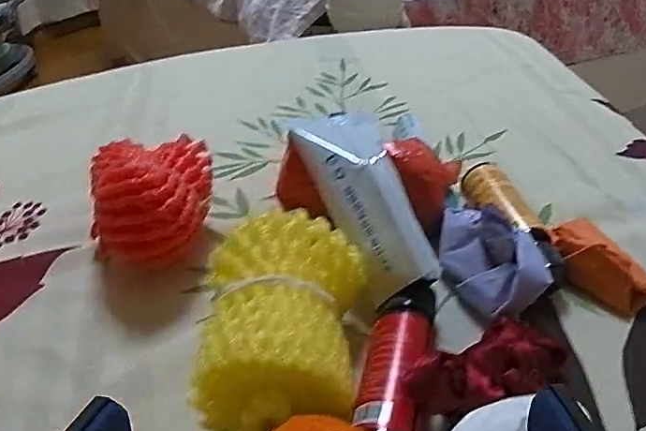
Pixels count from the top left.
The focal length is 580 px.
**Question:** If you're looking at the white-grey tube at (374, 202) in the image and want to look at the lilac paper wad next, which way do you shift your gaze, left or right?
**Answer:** right

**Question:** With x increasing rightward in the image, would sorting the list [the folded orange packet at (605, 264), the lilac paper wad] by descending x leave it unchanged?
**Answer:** yes

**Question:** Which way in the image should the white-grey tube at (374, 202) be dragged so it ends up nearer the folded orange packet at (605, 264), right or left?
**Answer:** right

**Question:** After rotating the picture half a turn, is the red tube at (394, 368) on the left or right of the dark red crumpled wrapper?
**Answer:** right

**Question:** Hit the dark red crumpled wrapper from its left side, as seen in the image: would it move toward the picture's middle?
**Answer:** no

